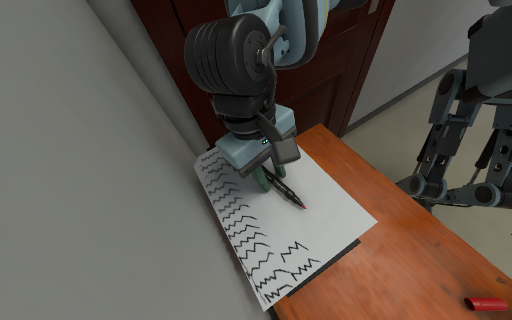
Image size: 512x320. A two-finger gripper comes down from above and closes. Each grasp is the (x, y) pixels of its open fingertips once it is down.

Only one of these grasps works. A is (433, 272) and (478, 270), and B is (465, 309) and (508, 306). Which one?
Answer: B

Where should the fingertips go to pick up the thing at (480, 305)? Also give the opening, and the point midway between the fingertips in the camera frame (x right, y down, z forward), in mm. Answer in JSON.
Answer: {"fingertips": [[475, 289], [493, 318]], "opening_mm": 39, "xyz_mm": [374, 235, 302]}

